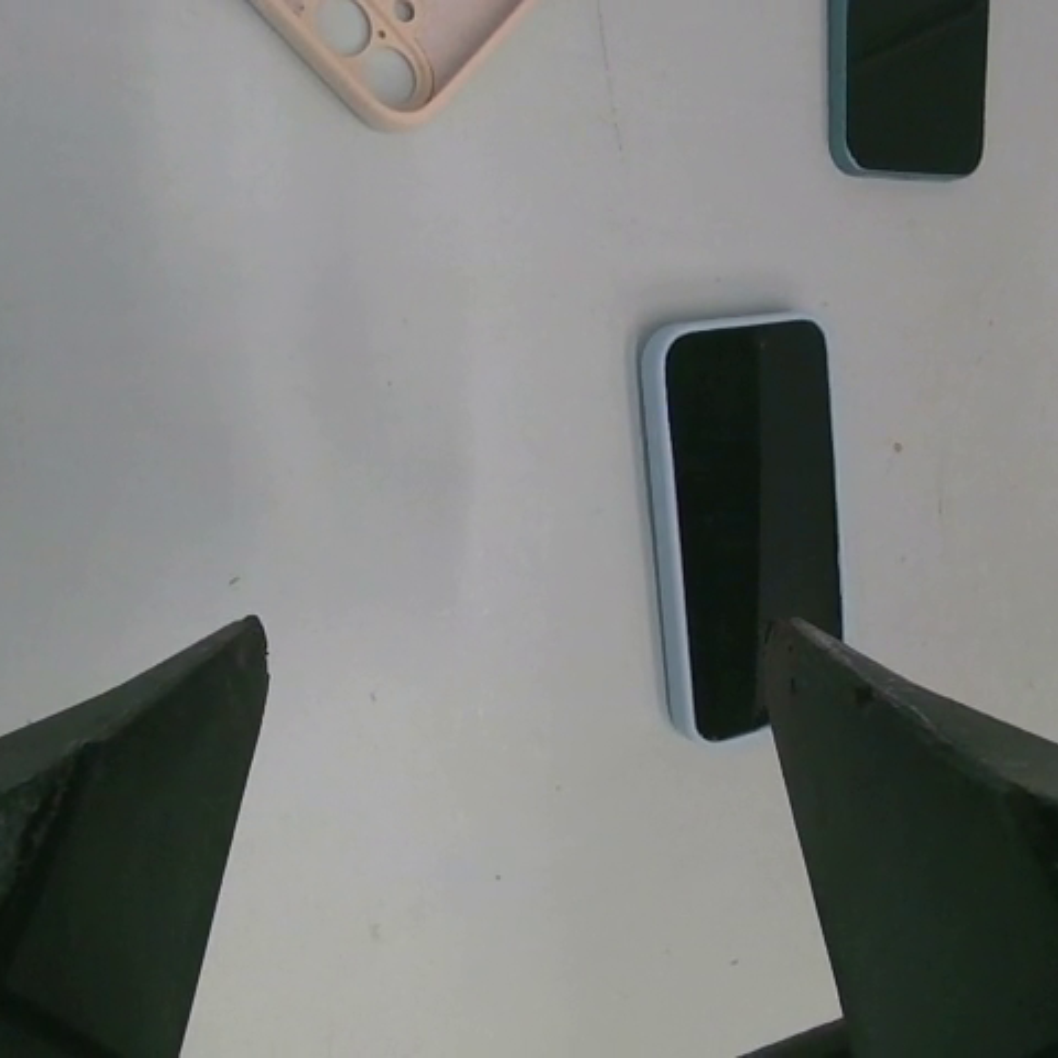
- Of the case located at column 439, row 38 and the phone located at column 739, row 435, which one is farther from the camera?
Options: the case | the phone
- the phone
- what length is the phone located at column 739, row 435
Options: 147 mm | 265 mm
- 147 mm
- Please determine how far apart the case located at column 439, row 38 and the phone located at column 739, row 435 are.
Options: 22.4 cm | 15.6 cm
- 15.6 cm
